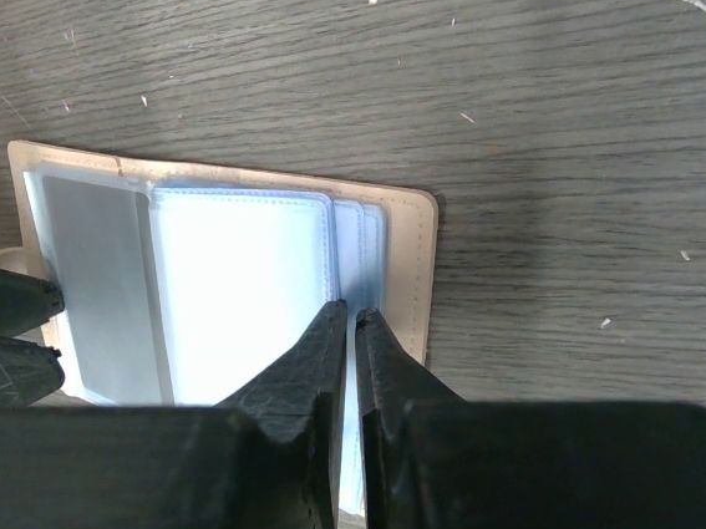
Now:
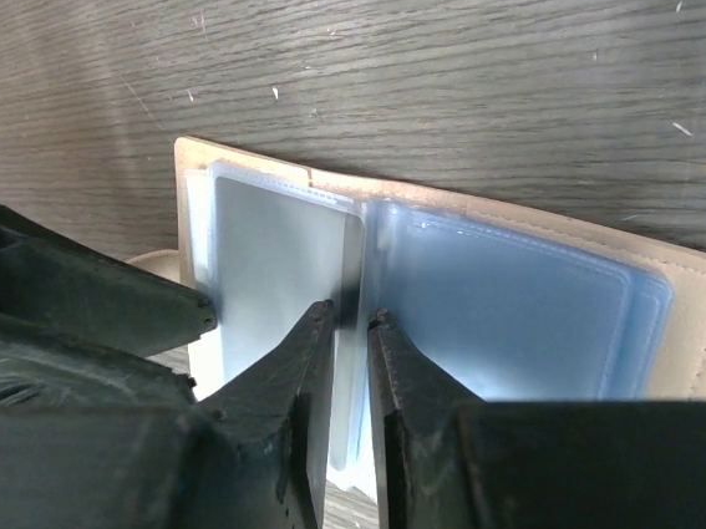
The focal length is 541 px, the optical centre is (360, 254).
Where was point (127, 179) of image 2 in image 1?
[8, 189]
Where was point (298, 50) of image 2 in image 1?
[161, 61]
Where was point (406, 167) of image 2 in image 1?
[261, 161]
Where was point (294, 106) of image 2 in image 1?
[162, 112]
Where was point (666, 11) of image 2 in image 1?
[445, 25]
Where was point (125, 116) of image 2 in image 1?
[2, 127]
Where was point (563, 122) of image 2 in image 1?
[381, 116]
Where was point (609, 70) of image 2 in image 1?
[410, 72]
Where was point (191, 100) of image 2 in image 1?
[66, 110]
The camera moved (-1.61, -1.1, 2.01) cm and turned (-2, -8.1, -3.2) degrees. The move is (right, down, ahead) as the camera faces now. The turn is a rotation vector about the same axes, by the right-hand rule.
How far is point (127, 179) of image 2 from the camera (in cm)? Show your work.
Match in image 1: (8, 189)
Lens distortion: small
Corrected for the turn = (8, 189) rotated by (2, 8.1, 3.2) degrees = (111, 159)
Disparity in y = 159 - 179 = -20 px
Pixels from centre = 159 - 254 = -95 px
Depth = (focal length * move down - pixels from centre * move ahead) / disparity = (541 * (-1.1) - (-95) * 2.01) / (-20) = (-595.1 - (-190.95)) / (-20) = -404.15 / (-20) = 20.2 cm
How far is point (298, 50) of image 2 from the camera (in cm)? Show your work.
Match in image 1: (161, 61)
Lens distortion: small
Corrected for the turn = (161, 61) rotated by (2, 8.1, 3.2) degrees = (253, 39)
Disparity in x = 253 - 298 = -45 px
Pixels from centre = 253 - 360 = -107 px
Depth = (focal length * move right - pixels from centre * move ahead) / disparity = (541 * (-1.61) - (-107) * 2.01) / (-45) = (-871.01 - (-215.07)) / (-45) = -655.94 / (-45) = 14.6 cm
